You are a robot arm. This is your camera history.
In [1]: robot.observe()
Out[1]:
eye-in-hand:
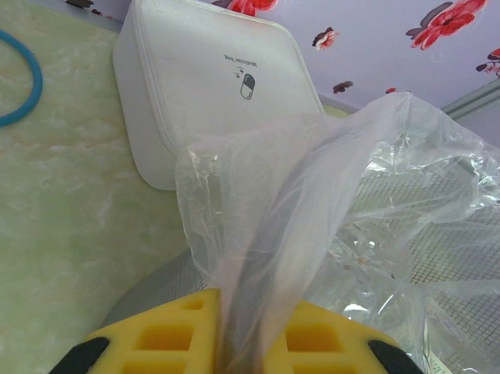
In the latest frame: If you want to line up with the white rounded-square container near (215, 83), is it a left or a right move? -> left
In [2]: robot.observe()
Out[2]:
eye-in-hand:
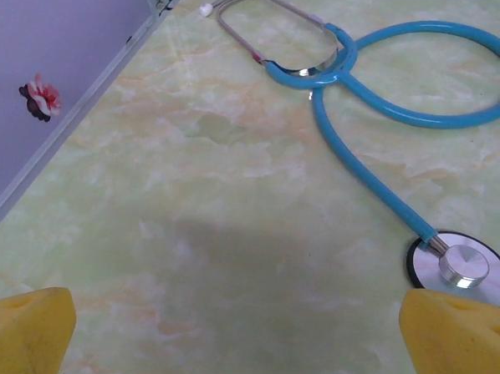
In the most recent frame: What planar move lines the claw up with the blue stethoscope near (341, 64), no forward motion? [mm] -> 78mm right and 30mm up
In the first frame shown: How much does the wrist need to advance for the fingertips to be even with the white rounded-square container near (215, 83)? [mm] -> 312mm
